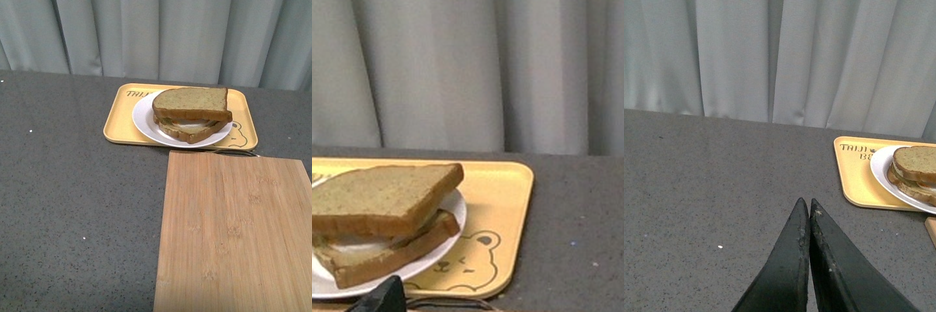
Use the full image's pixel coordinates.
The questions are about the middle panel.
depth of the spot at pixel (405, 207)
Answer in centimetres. 49.0
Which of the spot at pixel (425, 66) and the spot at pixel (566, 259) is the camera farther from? spot at pixel (425, 66)
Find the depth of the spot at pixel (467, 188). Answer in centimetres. 66.4
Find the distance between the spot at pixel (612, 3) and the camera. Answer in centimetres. 64.4
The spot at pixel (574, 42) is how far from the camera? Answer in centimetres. 65.0
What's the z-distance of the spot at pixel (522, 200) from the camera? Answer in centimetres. 62.8
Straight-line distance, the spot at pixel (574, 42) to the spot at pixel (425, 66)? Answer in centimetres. 18.2
